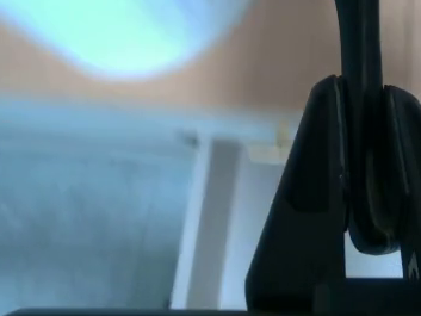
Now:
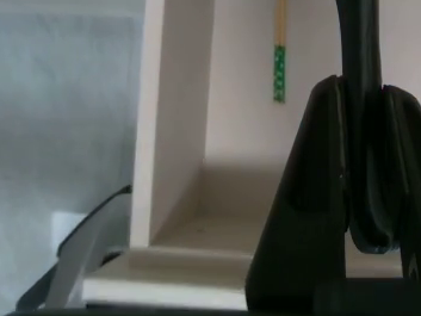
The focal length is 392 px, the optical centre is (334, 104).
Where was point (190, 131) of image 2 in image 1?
[210, 296]
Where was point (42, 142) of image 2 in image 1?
[63, 269]
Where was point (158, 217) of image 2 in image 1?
out of view
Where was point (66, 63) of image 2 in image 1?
[97, 195]
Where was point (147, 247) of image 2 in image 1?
out of view
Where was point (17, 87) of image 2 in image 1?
[50, 215]
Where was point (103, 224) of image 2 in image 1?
out of view
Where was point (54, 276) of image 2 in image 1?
out of view
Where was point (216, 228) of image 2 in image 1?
out of view
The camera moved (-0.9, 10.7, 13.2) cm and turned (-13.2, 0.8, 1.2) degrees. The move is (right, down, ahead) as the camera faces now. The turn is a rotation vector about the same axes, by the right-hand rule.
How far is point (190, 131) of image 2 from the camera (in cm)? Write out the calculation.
Same point in image 1: (210, 296)
Lens distortion: small
Corrected for the turn = (210, 296) rotated by (13.2, -0.8, -1.2) degrees = (217, 197)
Shift in y = 197 - 131 = 66 px
Pixels from centre = 197 - 104 = 93 px
Depth = (focal length * move down - pixels from centre * move ahead) / shift = (392 * 10.7 - 93 * 13.2) / 66 = (4194.4 - 1227.6) / 66 = 2966.8 / 66 = 45.0 cm
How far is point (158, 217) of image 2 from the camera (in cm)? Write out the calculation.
Same point in image 1: out of view, so can't triangulate
Depth by eye ~ 37.6 cm
